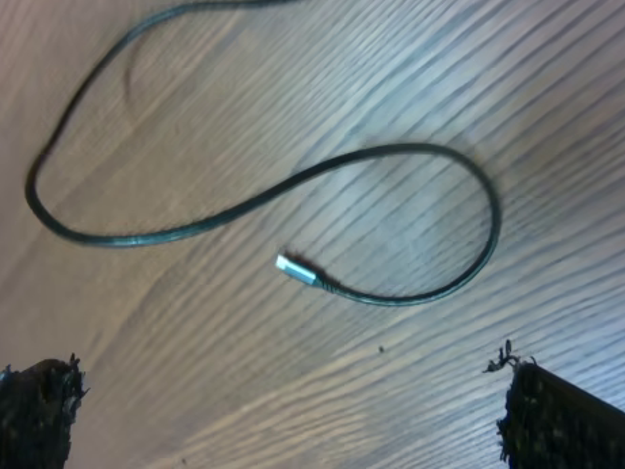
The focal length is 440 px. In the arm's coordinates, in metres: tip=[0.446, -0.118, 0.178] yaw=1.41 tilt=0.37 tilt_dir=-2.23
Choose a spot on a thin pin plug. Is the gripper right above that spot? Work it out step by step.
Thin pin plug: at (296, 271)
Going straight down, the gripper lands at: (397, 208)
Error right in the picture ≈ -0.062 m
Error up in the picture ≈ -0.048 m
Picture right, in the arm's axes = (cos(yaw), sin(yaw)) = (cos(1.41), sin(1.41)) = (0.160, 0.987)
Picture up, in the arm's axes = (-sin(yaw), cos(yaw)) = (-0.987, 0.160)
Move = error right * picture right + error up * picture up = -0.062 * (0.160, 0.987) + (-0.048) * (-0.987, 0.160) = (0.037, -0.069) m
Goal = tip + move = (0.446, -0.118) + (0.037, -0.069) = (0.483, -0.187) m
Distance to move = sqrt(0.037^2 + (-0.069)^2) = 0.078 m
Lined up (within 0.02 m)? 0.078 >= 0.02, so no
